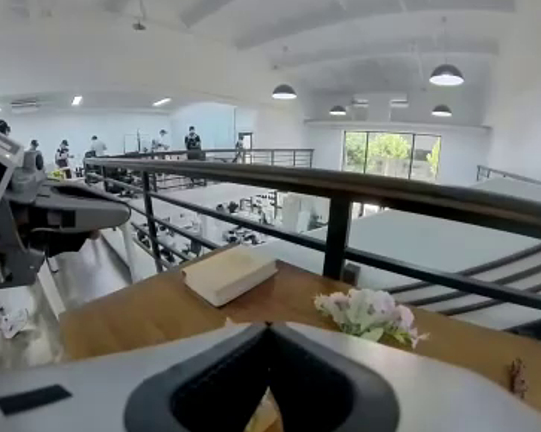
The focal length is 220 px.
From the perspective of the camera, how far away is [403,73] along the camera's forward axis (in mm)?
4623

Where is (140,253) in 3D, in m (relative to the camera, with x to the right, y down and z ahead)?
(-1.214, 0.360, 1.943)

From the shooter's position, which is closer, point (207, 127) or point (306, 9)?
point (306, 9)

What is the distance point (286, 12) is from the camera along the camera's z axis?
10.996 ft

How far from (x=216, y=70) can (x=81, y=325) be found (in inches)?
211.20

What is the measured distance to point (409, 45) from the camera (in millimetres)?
3580

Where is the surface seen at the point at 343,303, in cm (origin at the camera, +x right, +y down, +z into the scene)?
(15.0, 18.0, 43.8)

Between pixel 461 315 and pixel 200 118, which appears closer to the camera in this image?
pixel 461 315

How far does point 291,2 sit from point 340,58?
1878 mm

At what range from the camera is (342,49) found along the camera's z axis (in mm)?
4337

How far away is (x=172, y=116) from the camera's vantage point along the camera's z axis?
18.741ft

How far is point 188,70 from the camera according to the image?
13.199 feet

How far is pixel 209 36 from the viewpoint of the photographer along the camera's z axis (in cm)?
400.8

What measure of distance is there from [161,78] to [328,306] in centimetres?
491.3

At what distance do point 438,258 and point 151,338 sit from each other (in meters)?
2.06

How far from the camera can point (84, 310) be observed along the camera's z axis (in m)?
0.44

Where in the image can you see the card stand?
[263, 417]

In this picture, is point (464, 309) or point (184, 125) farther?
point (184, 125)
